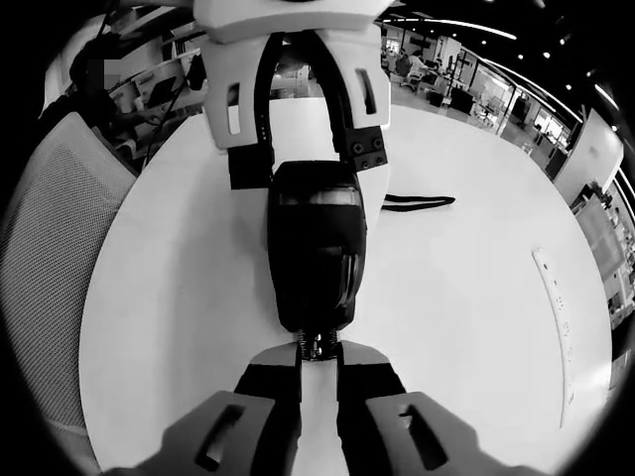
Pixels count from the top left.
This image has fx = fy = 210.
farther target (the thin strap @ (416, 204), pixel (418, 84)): pixel (418, 84)
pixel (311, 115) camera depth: 12.8 inches
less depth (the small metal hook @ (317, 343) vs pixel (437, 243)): the small metal hook @ (317, 343)
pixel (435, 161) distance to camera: 10.4 inches
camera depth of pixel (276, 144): 10.2 inches
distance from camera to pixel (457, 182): 9.4 inches
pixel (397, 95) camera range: 114.1 inches
